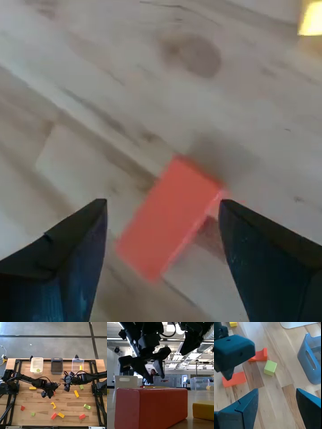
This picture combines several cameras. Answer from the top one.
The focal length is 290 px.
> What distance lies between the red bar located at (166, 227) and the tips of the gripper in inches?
1.4 in.
